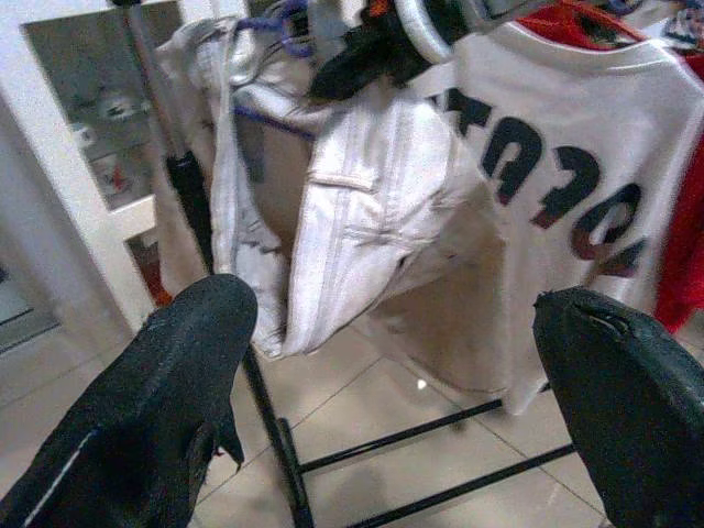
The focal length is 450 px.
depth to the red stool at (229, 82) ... No red stool in this image
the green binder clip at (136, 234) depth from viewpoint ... Not visible
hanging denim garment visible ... Yes
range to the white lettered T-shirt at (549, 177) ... 49.8 centimeters
